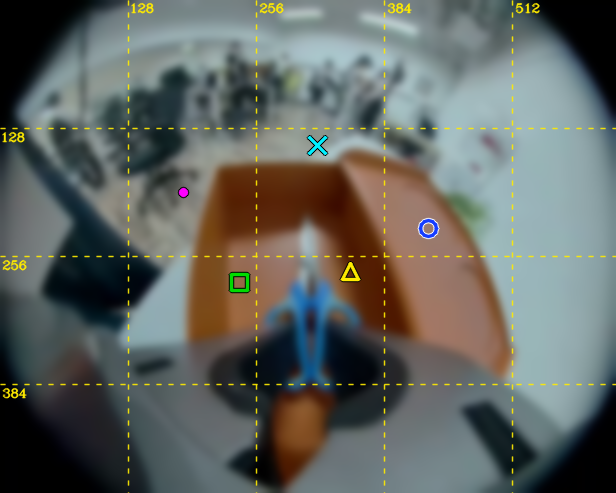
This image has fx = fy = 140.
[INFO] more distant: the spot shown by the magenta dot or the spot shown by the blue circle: the spot shown by the magenta dot
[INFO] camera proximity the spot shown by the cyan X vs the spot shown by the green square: the spot shown by the green square
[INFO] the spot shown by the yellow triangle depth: 13.8 cm
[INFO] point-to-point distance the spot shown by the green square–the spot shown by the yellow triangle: 10.6 cm
